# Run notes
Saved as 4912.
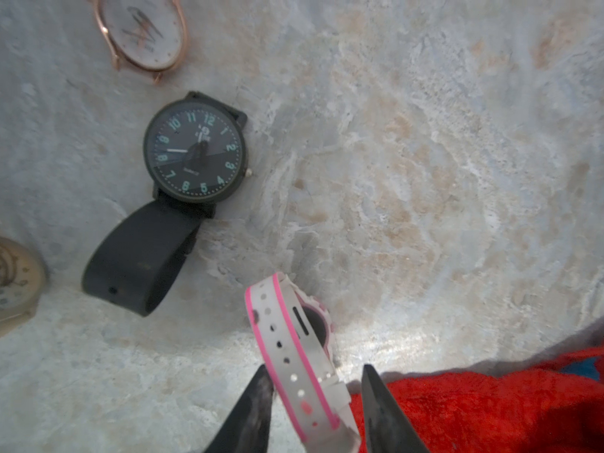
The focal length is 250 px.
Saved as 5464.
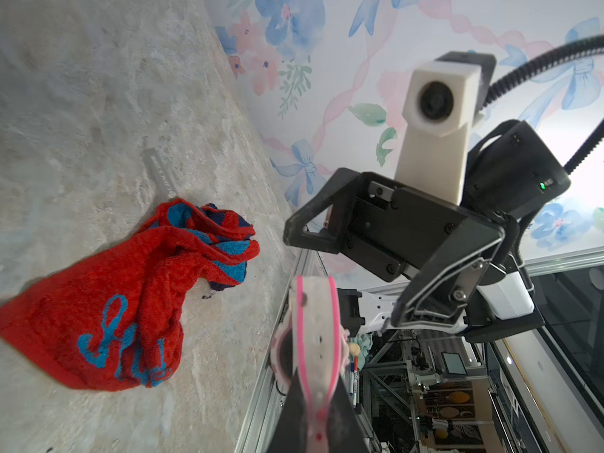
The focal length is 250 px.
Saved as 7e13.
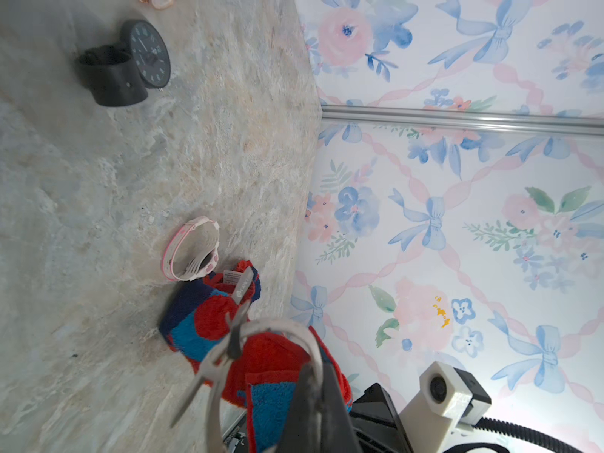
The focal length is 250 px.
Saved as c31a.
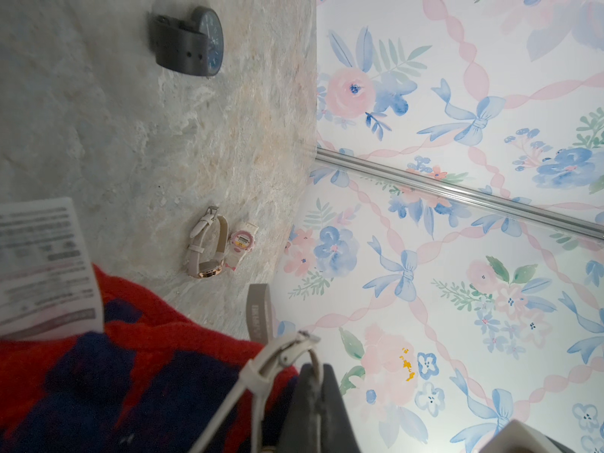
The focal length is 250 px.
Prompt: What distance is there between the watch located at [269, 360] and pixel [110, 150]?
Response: I'd say 15.1 cm.

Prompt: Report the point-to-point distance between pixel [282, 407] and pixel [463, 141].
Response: About 70.9 cm.

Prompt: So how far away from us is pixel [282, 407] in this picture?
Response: Looks like 8.5 cm.

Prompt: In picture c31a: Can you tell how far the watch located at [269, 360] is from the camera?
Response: Roughly 8.0 cm from the viewpoint.

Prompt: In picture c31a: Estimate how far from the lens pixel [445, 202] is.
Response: About 77.3 cm.

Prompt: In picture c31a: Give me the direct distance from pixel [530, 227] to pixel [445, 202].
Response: Around 25.8 cm.

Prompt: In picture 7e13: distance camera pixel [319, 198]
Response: Its depth is about 77.3 cm.

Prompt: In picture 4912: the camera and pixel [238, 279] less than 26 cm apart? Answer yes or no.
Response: Yes.

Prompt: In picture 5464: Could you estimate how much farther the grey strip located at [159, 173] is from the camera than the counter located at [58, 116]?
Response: Estimated 8.1 cm.

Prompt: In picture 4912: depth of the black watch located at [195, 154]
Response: Roughly 10.8 cm from the viewpoint.

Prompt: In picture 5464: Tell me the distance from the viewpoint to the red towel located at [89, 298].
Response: It's about 20.8 cm away.

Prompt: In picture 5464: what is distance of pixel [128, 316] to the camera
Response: Around 23.2 cm.

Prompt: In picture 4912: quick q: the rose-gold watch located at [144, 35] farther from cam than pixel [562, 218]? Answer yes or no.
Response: No.

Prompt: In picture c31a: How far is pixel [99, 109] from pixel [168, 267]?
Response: Somewhere around 13.4 cm.

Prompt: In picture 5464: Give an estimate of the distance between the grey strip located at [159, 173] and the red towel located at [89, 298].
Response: That's roughly 15.1 cm.

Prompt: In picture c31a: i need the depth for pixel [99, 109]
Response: 14.6 cm, roughly.

